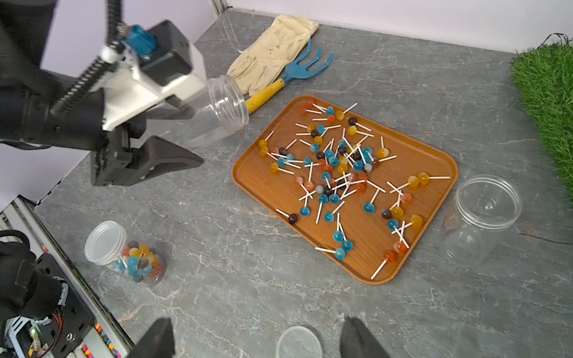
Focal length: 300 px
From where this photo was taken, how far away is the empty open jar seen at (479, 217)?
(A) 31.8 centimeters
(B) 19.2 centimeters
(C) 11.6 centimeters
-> (A) 31.8 centimeters
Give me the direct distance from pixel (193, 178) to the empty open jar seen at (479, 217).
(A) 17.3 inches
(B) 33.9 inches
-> (A) 17.3 inches
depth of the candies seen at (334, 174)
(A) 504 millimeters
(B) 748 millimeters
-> (A) 504 millimeters
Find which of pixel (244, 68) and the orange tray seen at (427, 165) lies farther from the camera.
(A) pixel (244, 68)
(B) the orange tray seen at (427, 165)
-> (A) pixel (244, 68)
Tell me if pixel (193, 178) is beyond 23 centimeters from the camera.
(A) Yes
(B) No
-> (A) Yes
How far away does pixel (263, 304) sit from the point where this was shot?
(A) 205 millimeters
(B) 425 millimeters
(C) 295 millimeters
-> (B) 425 millimeters
